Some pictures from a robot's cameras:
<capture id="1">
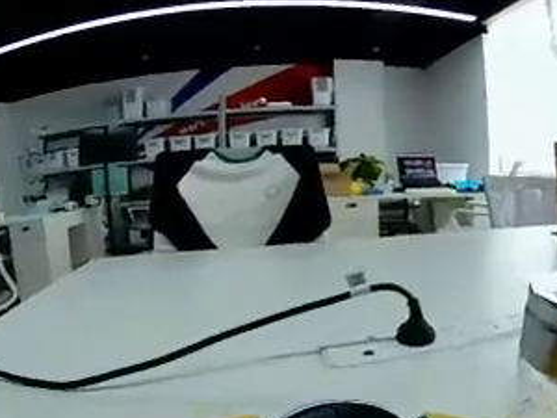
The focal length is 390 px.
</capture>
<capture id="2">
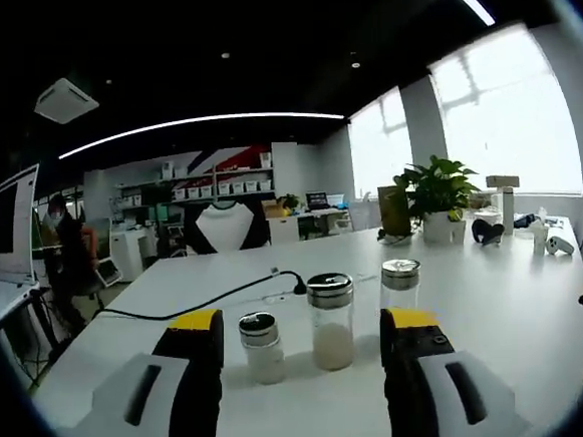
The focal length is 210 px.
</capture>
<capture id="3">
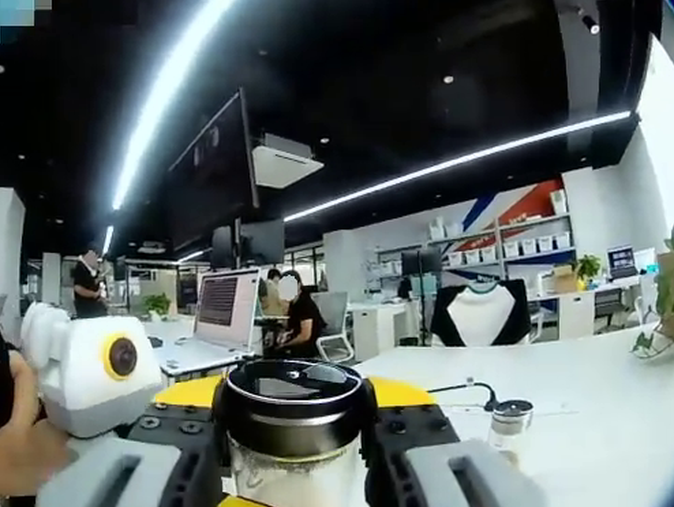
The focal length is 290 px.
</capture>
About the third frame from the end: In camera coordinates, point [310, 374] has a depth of 296 mm.
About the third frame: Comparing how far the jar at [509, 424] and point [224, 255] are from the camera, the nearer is the jar at [509, 424].
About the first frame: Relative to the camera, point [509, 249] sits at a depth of 705 mm.
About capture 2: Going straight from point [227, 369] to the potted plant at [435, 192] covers 853 mm.
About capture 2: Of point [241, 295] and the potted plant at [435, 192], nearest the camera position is point [241, 295].
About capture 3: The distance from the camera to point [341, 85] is 2466 mm.
